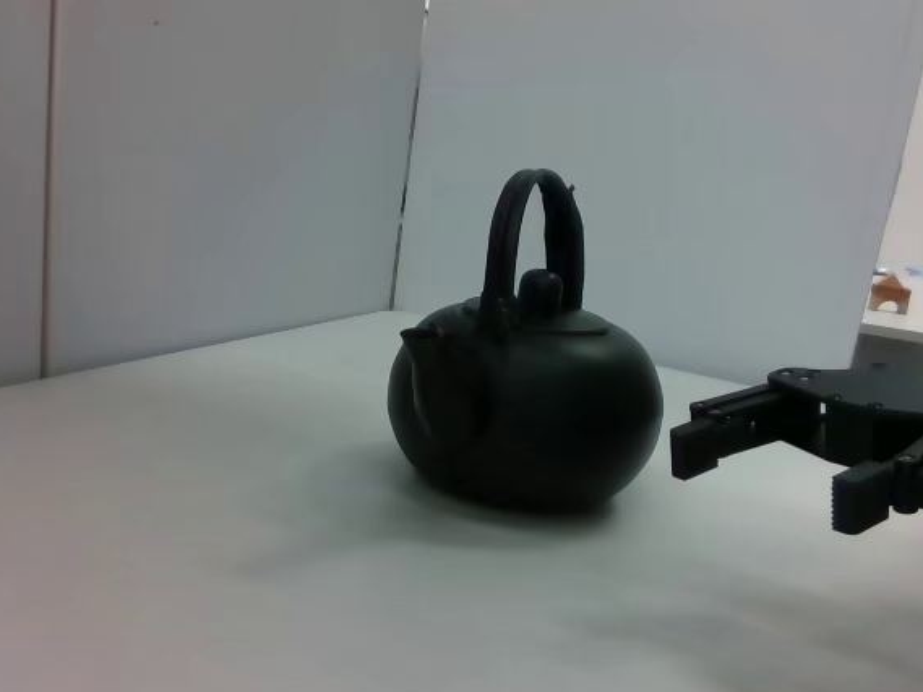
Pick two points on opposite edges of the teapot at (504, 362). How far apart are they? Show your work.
Actual size ≈ 11.1 cm
Edge pixels: (389, 416), (602, 318)
Size in the image = √((602 - 389)² + (416 - 318)²) = 234 px
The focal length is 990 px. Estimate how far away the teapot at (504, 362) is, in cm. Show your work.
Distance = focal length × actual size / size in the image = 990 × 11.1 / 234 = 47.0 cm
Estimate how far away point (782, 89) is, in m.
0.74
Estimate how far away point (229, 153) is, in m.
0.67
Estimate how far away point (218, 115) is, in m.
0.66
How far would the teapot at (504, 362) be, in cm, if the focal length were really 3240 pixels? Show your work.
Distance = focal length × actual size / size in the image = 3240 × 11.1 / 234 = 153.7 cm
